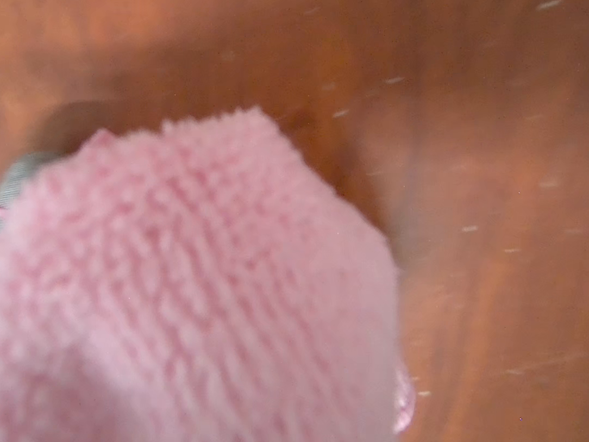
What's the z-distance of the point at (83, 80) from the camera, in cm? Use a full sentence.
The point at (83, 80) lies at roughly 13.0 cm from the camera.

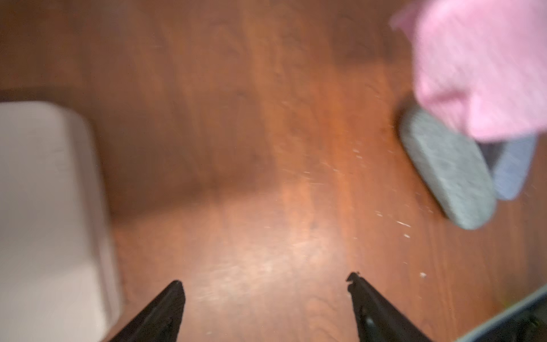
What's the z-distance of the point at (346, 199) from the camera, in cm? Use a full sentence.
The point at (346, 199) lies at roughly 21.4 cm from the camera.

